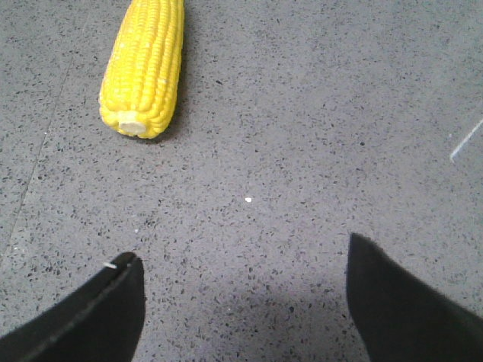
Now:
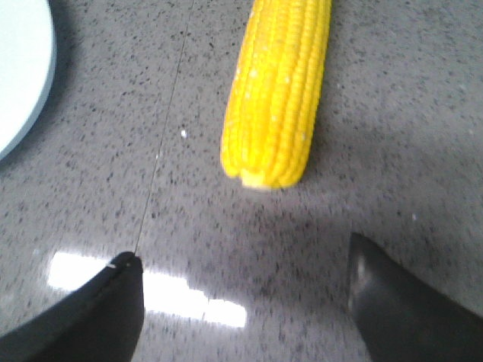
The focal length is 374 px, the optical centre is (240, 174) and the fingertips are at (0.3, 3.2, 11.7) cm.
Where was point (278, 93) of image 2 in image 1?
[141, 53]
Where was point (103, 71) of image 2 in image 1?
out of view
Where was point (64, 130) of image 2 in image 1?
out of view
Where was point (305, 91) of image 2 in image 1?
[164, 55]
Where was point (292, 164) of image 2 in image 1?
[157, 99]
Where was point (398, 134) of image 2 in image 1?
[247, 101]
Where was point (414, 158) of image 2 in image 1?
[262, 115]
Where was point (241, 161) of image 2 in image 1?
[114, 98]
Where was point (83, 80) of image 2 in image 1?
out of view
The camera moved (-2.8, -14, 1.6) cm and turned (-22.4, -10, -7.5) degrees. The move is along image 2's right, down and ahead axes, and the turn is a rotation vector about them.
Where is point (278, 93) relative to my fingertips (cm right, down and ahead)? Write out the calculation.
Same point in image 1: (141, 53)
Lens distortion: small
Corrected for the turn = (141, 53) rotated by (22.4, 10, 7.5) degrees = (224, -147)
Shift in y = -147 - 93 = -240 px
Pixels from centre = -147 - 174 = -321 px
Depth = (focal length * move down - pixels from centre * move ahead) / shift = (374 * (-14) - (-321) * 1.6) / (-240) = (-5236 - (-513.6)) / (-240) = -4722.4 / (-240) = 19.7 cm
Right of the camera = (x - centre x) * depth / focal length = (278 - 240) * 19.7 / 374 = 2.0 cm
Down from the camera = (y - centre y) * depth / focal length = (93 - 174) * 19.7 / 374 = -4.3 cm
From the fingertips = (right, down, depth) - fingertips = (2.0, -4.3, 19.7) - (0.3, 3.2, 11.7) = (1.7, -7.5, 8.0) cm
Between the fingers? no
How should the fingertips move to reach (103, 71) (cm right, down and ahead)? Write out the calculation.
Same point in image 1: out of view, so can't triangulate
Depth by eye ≈ 25.4 cm
Right of the camera = (x - centre x) * depth / focal length = (103 - 240) * 25.4 / 374 = -9.3 cm
Down from the camera = (y - centre y) * depth / focal length = (71 - 174) * 25.4 / 374 = -7.0 cm
From the fingertips = (right, down, depth) - fingertips = (-9.3, -7.0, 25.4) - (0.3, 3.2, 11.7) = (-9.6, -10.2, 13.7) cm
Between the fingers? no
